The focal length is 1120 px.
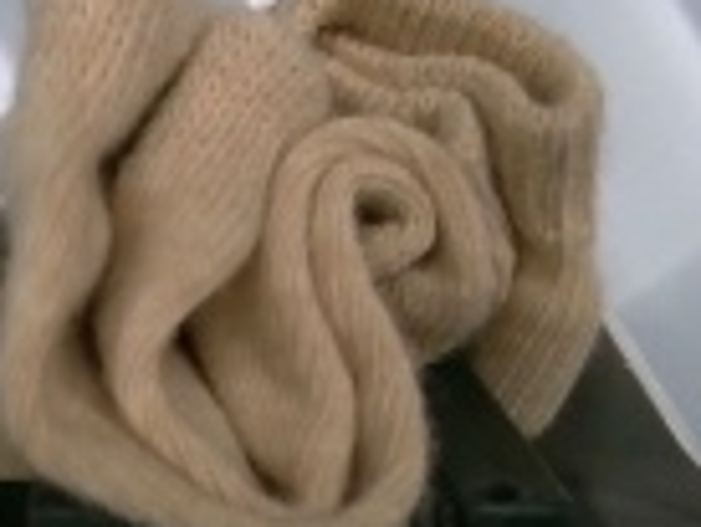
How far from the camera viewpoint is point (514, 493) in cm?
7.6

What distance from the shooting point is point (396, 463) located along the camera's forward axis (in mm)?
72

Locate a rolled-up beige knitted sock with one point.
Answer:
[273,314]

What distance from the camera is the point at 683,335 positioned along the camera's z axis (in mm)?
157

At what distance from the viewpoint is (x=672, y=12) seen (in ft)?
0.54
